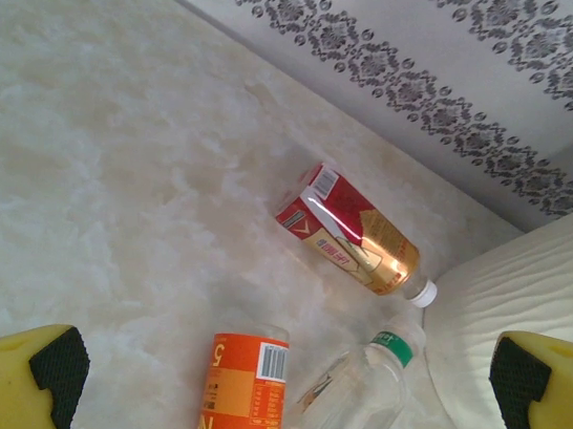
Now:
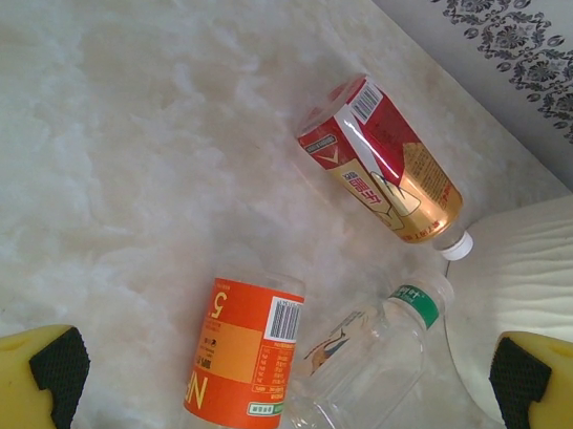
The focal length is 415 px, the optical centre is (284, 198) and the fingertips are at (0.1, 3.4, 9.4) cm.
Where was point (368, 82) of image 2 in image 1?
[325, 167]
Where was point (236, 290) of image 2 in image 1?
[231, 340]
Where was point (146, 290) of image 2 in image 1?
[158, 351]
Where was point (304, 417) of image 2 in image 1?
out of view
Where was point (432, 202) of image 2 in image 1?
[392, 257]
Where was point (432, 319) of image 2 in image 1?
[407, 359]
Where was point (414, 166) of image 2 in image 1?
[371, 228]
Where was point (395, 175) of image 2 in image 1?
[357, 238]
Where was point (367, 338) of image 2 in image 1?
[349, 377]
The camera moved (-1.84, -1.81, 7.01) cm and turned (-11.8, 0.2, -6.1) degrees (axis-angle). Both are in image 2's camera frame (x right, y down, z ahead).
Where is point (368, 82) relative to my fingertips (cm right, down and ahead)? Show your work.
Same point in image 1: (325, 167)
Lens distortion: small
With the camera's turn undone = (325, 167) rotated by (11.8, -0.2, 6.1) degrees = (333, 83)
Parallax in x = 333 - 368 = -35 px
Pixels from centre = 333 - 284 = 49 px
Depth = (focal length * move right - pixels from centre * move ahead) / parallax = (415 * (-1.84) - 49 * 7.01) / (-35) = (-763.6 - 343.49) / (-35) = -1107.09 / (-35) = 31.6 cm
Right of the camera = (x - centre x) * depth / focal length = (368 - 284) * 31.6 / 415 = 6.4 cm
Down from the camera = (y - centre y) * depth / focal length = (82 - 198) * 31.6 / 415 = -8.8 cm
Offset = (right, down, depth) - fingertips = (6.4, -8.8, 31.6) - (0.1, 3.4, 9.4) = (6.3, -12.2, 22.2) cm
Between the fingers? no
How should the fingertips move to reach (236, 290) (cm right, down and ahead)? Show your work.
Same point in image 1: (231, 340)
Lens distortion: small
With the camera's turn undone = (231, 340) rotated by (11.8, -0.2, 6.1) degrees = (222, 244)
Parallax in y = 244 - 290 = -46 px
Pixels from centre = 244 - 198 = 46 px
Depth = (focal length * move down - pixels from centre * move ahead) / parallax = (415 * (-1.81) - 46 * 7.01) / (-46) = (-751.15 - 322.46) / (-46) = -1073.61 / (-46) = 23.3 cm
Right of the camera = (x - centre x) * depth / focal length = (236 - 284) * 23.3 / 415 = -2.7 cm
Down from the camera = (y - centre y) * depth / focal length = (290 - 198) * 23.3 / 415 = 5.2 cm
Offset = (right, down, depth) - fingertips = (-2.7, 5.2, 23.3) - (0.1, 3.4, 9.4) = (-2.8, 1.8, 13.9) cm
Between the fingers? no
